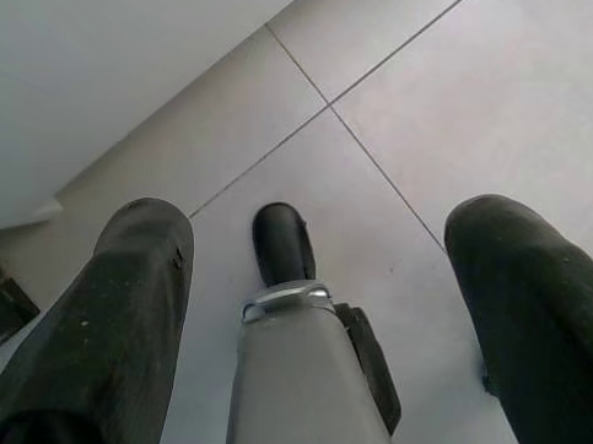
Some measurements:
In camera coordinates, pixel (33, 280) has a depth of 0.647 metres.
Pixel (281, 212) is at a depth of 0.628 metres.
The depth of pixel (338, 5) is 0.636 metres.
